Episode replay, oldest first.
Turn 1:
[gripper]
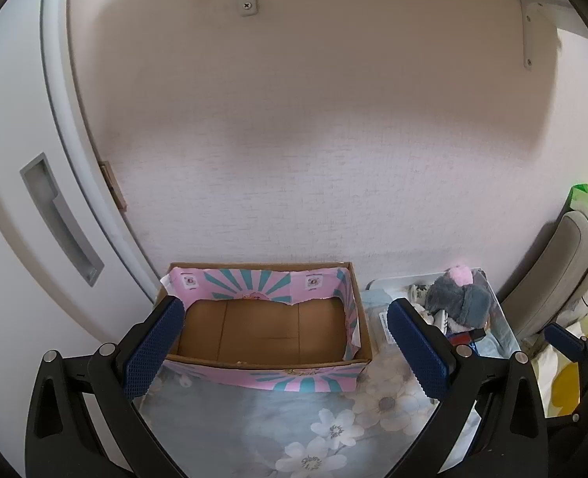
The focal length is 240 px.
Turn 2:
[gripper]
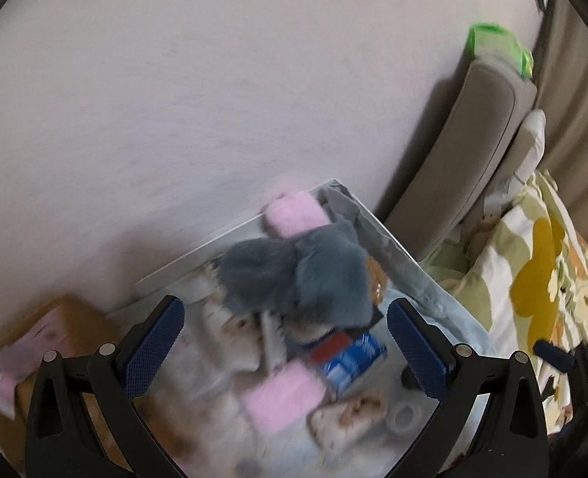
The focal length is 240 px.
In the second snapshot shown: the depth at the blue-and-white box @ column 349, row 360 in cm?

It's about 22.5 centimetres away.

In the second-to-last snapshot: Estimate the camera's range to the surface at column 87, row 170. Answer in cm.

I'd estimate 27.6 centimetres.

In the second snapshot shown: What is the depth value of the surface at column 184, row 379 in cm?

20.0 centimetres, roughly.

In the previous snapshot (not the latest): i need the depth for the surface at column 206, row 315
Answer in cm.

Maybe 44.4 centimetres.

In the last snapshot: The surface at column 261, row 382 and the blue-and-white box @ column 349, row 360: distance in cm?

They're about 9.4 centimetres apart.

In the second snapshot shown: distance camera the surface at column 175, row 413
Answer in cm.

It's about 17.8 centimetres away.

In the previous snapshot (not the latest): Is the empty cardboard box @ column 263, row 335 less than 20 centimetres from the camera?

No.

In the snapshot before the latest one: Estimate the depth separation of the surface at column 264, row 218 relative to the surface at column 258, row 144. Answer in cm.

The surface at column 264, row 218 is 6.9 centimetres farther back.

